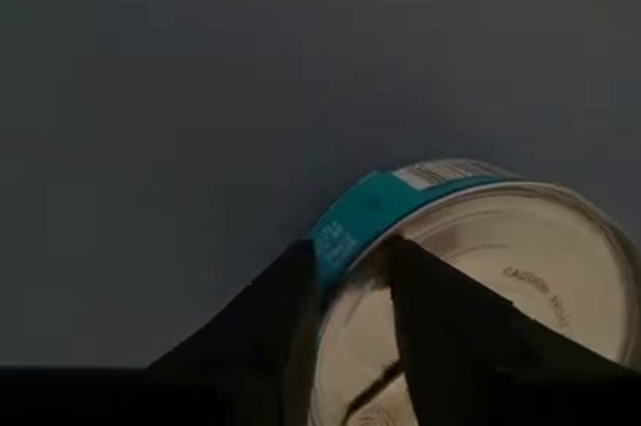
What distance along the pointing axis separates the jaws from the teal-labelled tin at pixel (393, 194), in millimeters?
About 10 millimeters.

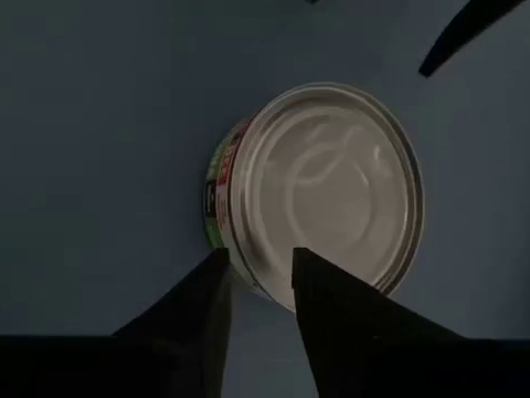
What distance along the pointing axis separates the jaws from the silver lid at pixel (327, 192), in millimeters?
About 28 millimeters.

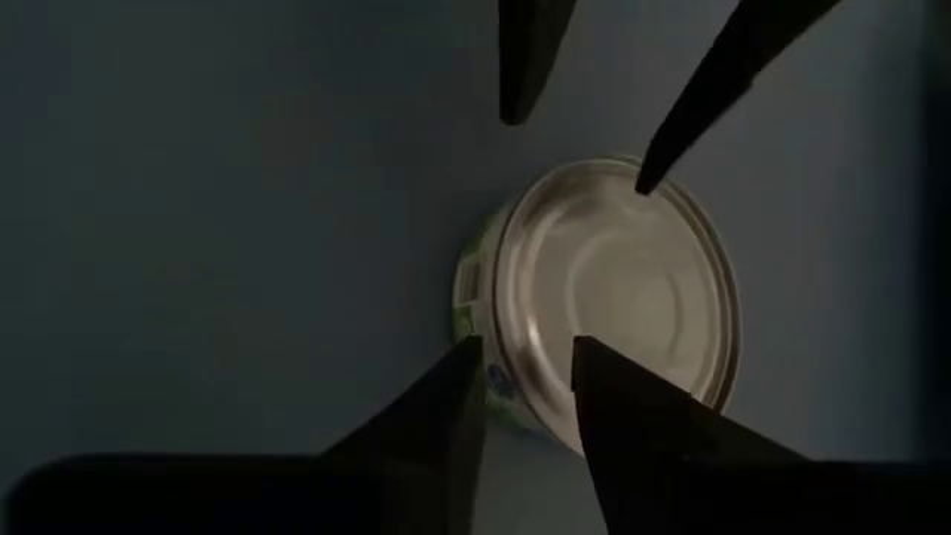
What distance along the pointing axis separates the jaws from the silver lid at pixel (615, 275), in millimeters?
About 31 millimeters.

